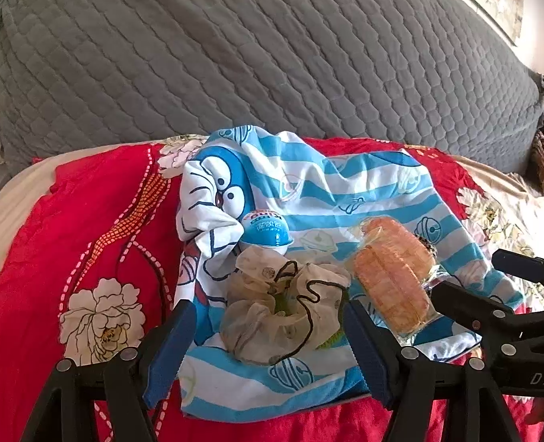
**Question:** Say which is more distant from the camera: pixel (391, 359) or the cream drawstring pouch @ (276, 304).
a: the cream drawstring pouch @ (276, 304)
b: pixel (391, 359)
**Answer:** a

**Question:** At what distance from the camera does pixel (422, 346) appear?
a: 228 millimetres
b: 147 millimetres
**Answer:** b

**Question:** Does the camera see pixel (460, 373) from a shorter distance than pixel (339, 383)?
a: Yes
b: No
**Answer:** a

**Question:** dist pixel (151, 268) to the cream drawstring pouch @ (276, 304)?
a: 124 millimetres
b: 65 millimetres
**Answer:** a

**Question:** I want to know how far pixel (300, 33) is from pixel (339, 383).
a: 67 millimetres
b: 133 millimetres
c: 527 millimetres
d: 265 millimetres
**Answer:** c

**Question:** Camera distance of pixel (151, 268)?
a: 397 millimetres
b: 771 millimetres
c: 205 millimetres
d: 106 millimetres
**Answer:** c

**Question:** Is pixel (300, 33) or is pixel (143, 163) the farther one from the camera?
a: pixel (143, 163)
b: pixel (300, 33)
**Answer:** b

